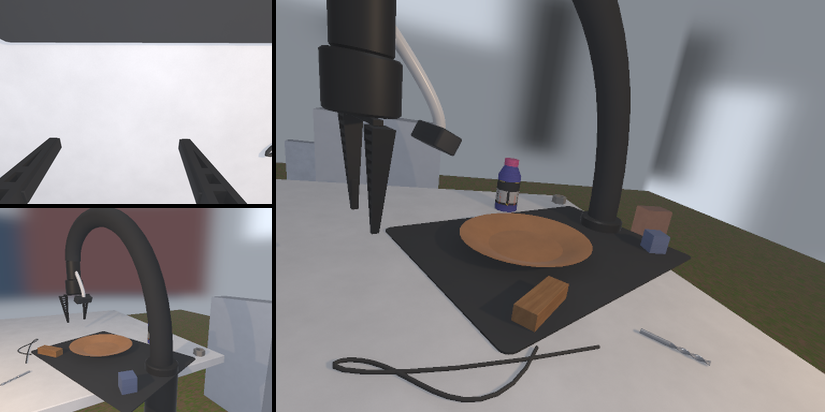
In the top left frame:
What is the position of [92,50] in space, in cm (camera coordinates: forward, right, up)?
(14.3, -3.6, 4.2)

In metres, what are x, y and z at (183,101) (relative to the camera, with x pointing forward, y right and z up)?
(0.160, 0.043, 0.001)

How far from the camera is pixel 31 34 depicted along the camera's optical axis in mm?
137

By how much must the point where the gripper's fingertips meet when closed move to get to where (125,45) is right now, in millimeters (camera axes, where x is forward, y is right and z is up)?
(33, 2, 71)

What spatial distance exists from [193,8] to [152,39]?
0.036 meters

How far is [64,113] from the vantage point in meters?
0.168

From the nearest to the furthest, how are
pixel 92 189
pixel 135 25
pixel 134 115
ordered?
pixel 135 25
pixel 134 115
pixel 92 189

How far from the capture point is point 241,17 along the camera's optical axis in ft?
0.425

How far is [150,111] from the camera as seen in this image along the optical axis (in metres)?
0.165

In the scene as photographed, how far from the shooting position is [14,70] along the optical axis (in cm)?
15.1

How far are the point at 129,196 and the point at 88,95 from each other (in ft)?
0.447

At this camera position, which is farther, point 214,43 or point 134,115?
point 134,115

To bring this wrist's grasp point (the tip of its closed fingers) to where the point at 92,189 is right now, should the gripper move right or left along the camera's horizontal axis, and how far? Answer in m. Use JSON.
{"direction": "left", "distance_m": 0.041}

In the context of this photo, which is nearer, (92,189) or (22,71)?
(22,71)

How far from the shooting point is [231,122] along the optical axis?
168 millimetres

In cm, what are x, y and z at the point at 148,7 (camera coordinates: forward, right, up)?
(12.8, 0.9, 6.9)

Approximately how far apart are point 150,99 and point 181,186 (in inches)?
4.61

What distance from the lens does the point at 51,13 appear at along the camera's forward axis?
0.131 meters

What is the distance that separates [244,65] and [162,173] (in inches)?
5.34

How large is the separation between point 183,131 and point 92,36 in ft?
0.393

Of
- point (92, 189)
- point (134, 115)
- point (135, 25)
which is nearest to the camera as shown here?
point (135, 25)

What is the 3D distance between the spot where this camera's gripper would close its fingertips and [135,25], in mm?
87

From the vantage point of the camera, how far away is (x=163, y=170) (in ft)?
0.640

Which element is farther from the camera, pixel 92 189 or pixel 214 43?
pixel 92 189

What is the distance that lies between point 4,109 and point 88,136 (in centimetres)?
8.3

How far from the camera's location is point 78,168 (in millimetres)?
196
